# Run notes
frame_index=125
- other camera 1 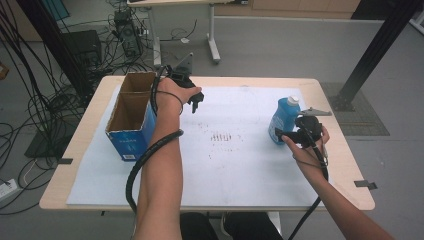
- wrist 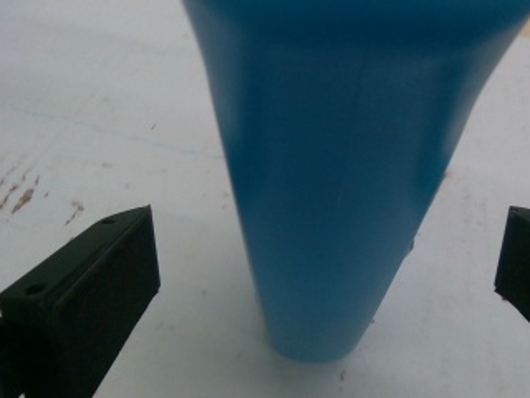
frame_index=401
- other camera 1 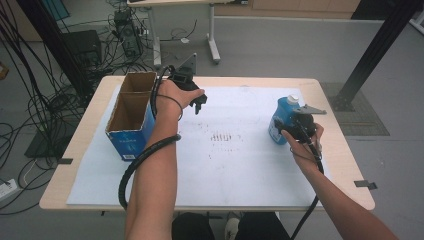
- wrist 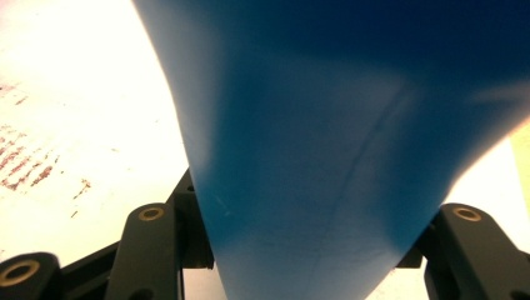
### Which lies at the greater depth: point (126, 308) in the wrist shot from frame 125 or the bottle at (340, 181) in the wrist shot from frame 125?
point (126, 308) in the wrist shot from frame 125

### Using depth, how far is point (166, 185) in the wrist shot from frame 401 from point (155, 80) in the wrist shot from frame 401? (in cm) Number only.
11.9

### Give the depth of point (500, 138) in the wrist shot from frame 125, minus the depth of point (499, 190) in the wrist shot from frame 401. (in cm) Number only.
3.5

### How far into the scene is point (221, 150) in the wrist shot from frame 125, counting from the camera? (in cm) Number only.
23.0

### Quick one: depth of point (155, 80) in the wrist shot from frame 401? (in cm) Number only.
25.4

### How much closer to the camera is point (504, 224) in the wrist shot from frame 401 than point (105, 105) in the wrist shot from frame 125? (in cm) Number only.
8.9

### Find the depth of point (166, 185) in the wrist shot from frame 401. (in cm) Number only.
18.4

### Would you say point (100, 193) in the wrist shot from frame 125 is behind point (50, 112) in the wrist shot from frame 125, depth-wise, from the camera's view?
No

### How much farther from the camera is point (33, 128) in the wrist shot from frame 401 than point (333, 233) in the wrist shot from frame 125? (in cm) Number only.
15.1

